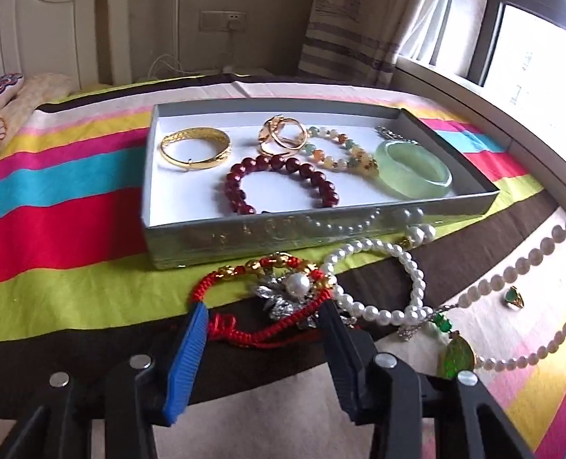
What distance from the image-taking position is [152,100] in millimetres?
315

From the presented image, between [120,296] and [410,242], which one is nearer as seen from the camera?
[120,296]

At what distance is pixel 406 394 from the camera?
6.0 centimetres

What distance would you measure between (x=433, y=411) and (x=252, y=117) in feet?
0.896

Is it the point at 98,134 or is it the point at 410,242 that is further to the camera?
the point at 98,134

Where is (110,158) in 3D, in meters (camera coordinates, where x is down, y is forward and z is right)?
(-0.064, 0.212, -0.149)

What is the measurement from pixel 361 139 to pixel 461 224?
136 mm

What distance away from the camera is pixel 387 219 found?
172 mm

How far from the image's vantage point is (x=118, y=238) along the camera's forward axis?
0.153 meters

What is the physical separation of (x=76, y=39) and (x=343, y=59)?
2.981 ft

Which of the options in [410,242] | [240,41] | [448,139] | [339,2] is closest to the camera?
[410,242]

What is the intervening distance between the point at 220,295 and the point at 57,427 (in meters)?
0.102

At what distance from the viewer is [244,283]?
14.5 cm

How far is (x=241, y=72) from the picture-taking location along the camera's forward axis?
0.925 m

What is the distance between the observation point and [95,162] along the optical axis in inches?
8.09

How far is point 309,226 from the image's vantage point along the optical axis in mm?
152

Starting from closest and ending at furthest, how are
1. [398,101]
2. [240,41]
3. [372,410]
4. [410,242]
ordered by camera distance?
[372,410], [410,242], [398,101], [240,41]

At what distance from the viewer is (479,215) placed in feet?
0.737

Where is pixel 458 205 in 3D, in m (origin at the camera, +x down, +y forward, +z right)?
(-0.019, 0.194, 0.138)

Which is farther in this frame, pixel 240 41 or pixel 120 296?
pixel 240 41

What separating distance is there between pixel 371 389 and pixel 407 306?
9.2 centimetres

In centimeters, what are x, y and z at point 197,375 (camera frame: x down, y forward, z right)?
(6.2, 10.7, -3.6)

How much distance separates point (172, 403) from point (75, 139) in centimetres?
29.2
